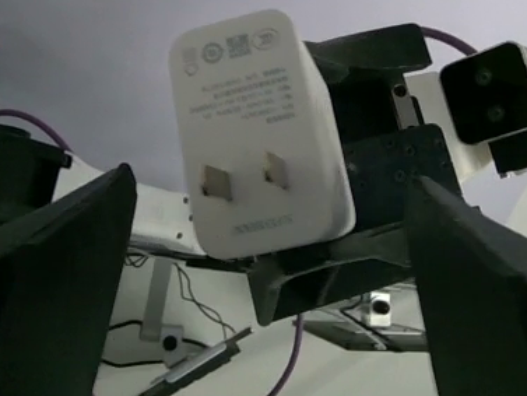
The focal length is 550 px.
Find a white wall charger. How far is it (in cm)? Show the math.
Position in the image: (257, 128)
Edges: (231, 19), (281, 249)
Apparent size = sqrt((281 - 231)**2 + (249 - 19)**2) = 235 px
Real size ~ 5.4 cm
Depth = focal length * real size / apparent size = 550 * 5.4 / 235 = 12.6 cm
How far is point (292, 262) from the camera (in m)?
0.149
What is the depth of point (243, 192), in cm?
12.1
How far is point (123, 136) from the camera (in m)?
0.768
